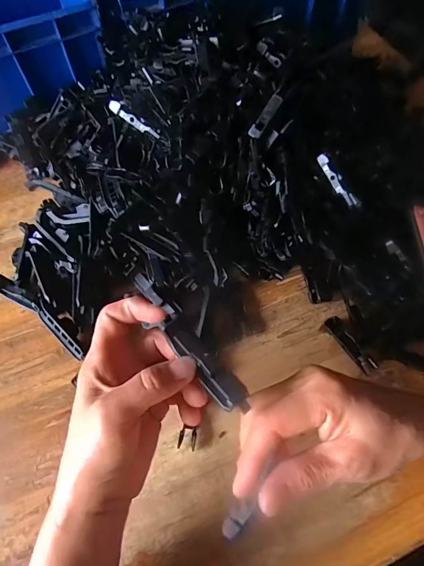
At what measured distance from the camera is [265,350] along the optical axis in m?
0.32

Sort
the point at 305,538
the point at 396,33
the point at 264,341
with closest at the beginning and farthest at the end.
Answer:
the point at 305,538 < the point at 264,341 < the point at 396,33

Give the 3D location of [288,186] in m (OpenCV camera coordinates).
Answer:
(0.067, -0.085, 0.328)

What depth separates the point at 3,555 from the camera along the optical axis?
26.8cm

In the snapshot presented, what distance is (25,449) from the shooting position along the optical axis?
298mm

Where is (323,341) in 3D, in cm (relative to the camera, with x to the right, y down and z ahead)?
(9.8, 5.1, 32.7)

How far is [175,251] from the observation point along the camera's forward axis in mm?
324

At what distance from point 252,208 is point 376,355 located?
0.17 m

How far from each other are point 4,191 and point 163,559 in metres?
0.40

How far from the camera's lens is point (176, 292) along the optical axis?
1.103 ft

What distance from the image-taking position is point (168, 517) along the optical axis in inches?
10.83

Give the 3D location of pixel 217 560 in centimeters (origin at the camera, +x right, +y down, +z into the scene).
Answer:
(0.4, 19.3, 25.8)

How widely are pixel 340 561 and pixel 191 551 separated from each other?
0.10 m

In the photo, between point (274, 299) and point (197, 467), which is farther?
point (274, 299)

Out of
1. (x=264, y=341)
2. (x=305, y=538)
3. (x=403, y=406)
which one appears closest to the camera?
(x=403, y=406)

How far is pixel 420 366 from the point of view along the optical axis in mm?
315

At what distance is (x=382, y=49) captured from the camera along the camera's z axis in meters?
0.52

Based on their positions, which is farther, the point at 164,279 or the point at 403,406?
the point at 164,279

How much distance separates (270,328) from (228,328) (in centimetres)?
3.9

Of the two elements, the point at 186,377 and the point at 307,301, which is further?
the point at 307,301

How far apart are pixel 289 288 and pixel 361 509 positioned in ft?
0.60

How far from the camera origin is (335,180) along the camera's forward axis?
0.34 metres

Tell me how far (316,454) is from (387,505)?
0.385 feet
